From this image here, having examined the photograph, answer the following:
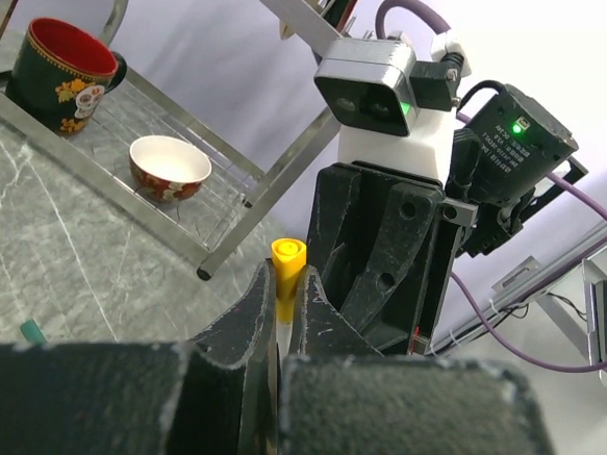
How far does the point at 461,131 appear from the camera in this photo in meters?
0.242

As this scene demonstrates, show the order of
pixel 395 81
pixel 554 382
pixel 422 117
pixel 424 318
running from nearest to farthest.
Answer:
pixel 395 81
pixel 422 117
pixel 424 318
pixel 554 382

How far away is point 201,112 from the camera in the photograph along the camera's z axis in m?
0.894

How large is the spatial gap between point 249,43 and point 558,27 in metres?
0.569

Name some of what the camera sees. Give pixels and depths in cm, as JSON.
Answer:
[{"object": "dark green cap", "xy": [30, 332], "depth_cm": 38.0}]

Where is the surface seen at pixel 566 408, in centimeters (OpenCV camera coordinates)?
(62.5, 43.0, 94.9)

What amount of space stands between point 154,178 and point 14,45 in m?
0.361

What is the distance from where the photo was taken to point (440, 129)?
18.7 cm

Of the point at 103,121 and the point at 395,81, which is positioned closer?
the point at 395,81

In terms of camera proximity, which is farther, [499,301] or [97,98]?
[499,301]

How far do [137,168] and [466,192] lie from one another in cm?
44.8

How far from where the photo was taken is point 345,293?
0.214 meters

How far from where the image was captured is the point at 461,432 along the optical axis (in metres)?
0.030

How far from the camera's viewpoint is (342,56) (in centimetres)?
17.7

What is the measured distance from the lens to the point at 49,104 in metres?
0.525

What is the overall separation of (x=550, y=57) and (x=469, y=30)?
0.493ft

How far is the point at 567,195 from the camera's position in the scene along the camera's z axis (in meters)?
0.772

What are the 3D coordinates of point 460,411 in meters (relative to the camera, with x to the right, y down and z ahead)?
(0.012, 0.014, 0.031)
